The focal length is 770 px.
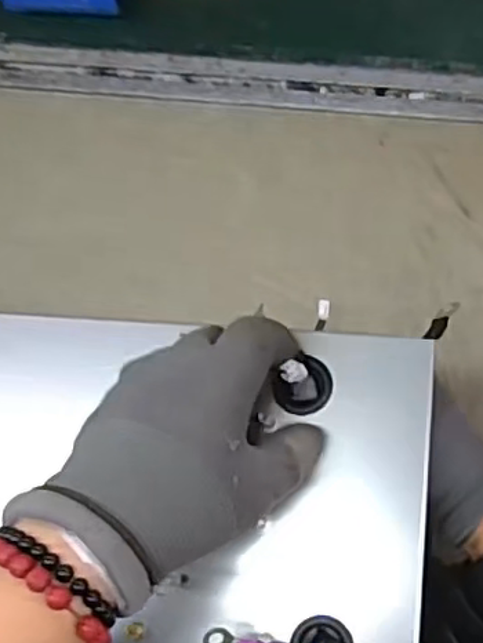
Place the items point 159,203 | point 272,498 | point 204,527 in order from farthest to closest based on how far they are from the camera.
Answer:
1. point 159,203
2. point 272,498
3. point 204,527

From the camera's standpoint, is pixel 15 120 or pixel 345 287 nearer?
pixel 345 287

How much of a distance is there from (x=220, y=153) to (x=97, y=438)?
1.409ft

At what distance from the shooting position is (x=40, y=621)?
0.25 m

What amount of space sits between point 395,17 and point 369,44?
32 mm

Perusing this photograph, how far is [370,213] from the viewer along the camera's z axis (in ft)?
2.17

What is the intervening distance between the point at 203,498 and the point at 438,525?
0.16 metres

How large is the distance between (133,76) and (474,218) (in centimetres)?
33.3

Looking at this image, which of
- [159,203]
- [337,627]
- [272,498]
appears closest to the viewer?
[272,498]

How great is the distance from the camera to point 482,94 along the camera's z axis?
2.177 ft

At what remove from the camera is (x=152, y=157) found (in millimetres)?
706

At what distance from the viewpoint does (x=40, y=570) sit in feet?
0.85

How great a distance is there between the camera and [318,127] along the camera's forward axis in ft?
2.25

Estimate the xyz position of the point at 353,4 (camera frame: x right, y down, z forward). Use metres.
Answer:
(0.100, -0.277, 0.695)

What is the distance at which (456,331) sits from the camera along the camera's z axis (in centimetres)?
62.0

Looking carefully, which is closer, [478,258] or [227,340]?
[227,340]

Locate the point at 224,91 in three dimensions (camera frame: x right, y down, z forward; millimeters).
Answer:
(-14, -204, 711)

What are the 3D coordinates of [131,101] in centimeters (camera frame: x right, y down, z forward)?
(-9.6, -19.6, 72.4)

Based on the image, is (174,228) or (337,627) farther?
(174,228)

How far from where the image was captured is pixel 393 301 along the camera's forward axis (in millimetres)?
635

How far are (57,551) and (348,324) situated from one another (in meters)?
0.41

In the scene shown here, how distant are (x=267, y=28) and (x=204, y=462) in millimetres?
530

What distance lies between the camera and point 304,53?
702 mm
